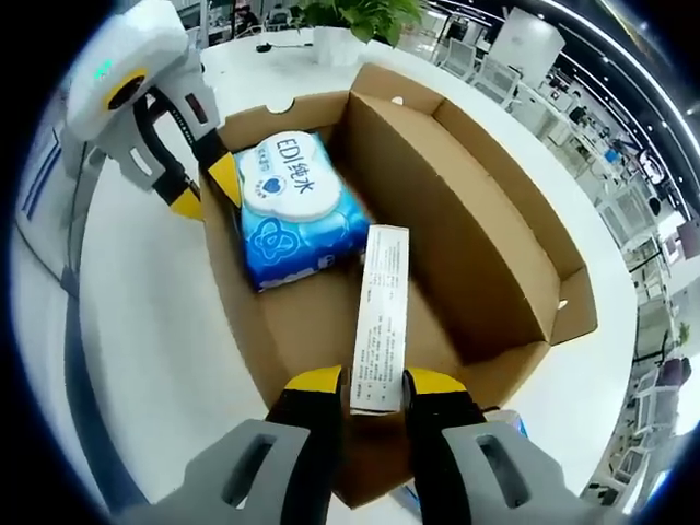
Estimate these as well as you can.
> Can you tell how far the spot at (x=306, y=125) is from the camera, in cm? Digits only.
20.5
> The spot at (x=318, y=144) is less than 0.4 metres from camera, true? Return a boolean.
true
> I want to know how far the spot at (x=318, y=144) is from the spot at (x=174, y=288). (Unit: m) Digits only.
0.200
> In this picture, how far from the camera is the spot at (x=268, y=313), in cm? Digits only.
17.5
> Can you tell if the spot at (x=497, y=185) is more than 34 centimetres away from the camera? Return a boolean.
false
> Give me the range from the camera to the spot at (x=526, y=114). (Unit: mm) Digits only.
1798
